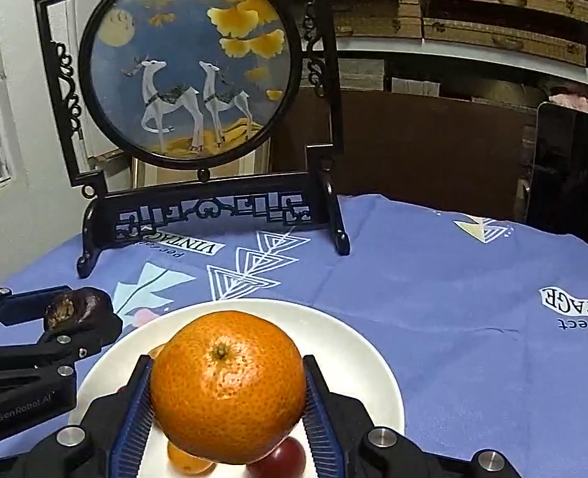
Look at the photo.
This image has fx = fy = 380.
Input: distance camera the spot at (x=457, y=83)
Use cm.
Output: About 105.8 centimetres from the camera.
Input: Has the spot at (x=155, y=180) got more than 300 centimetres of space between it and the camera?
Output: no
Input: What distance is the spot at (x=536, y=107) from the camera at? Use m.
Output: Roughly 0.954 metres from the viewpoint.
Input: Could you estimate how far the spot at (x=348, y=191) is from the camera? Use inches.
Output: It's roughly 50.4 inches from the lens.
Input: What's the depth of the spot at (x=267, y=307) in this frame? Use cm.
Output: Depth: 36.3 centimetres.
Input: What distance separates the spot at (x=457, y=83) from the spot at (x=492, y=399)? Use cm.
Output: Straight line: 105.5 centimetres.
